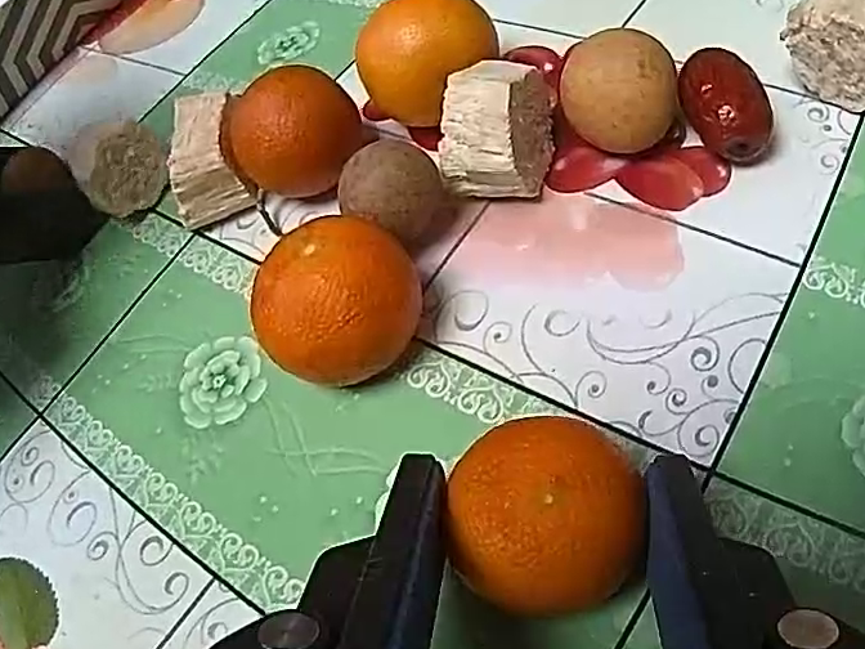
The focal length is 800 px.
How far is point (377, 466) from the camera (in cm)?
14.0
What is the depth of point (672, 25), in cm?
20.3
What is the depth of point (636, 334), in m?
0.148
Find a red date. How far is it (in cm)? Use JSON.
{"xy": [726, 106], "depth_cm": 15.8}
